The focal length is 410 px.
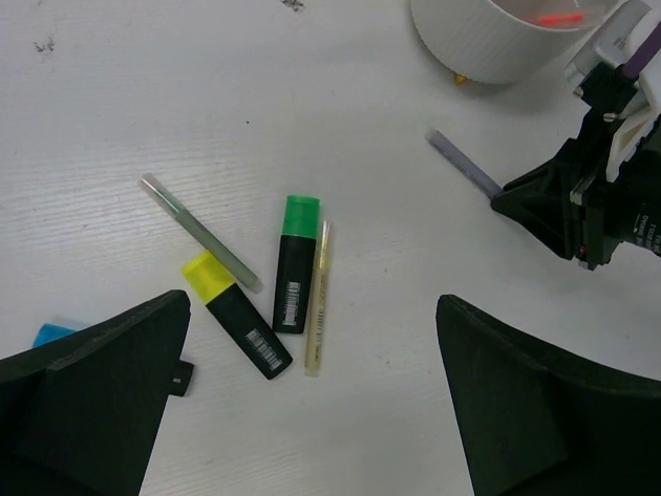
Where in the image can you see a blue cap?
(50,333)

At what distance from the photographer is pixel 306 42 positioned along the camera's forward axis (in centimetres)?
35.0

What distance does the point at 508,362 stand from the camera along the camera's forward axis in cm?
9.1

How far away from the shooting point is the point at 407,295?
0.334 meters

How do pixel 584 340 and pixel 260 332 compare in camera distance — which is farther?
pixel 584 340

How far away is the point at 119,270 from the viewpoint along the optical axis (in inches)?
11.70

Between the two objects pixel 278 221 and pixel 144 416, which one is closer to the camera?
pixel 144 416

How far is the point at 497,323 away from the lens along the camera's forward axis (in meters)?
0.111

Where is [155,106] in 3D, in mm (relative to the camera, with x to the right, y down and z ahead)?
(-137, -111, 319)

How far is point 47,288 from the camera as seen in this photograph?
287 mm

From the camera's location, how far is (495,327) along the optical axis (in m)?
0.107

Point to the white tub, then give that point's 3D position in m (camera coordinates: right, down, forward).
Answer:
(487,44), at (0.117, -0.151, 0.305)

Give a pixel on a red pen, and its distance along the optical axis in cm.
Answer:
(561, 16), 31.7 cm

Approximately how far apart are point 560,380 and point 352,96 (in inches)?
12.50

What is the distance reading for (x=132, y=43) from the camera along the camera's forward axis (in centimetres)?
32.3

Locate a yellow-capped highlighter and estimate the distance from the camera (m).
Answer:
(235, 314), 0.293 m

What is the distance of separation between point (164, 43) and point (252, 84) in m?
0.077

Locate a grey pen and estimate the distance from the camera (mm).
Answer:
[199, 231], 305 mm

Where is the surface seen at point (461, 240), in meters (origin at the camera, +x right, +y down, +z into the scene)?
(0.111, -0.006, 0.350)

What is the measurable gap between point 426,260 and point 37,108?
323 mm

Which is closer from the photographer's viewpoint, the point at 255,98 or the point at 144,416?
the point at 144,416

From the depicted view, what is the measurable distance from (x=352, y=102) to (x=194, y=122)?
0.131 metres

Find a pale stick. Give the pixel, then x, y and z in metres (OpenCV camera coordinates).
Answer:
(320, 297), at (-0.008, 0.038, 0.313)
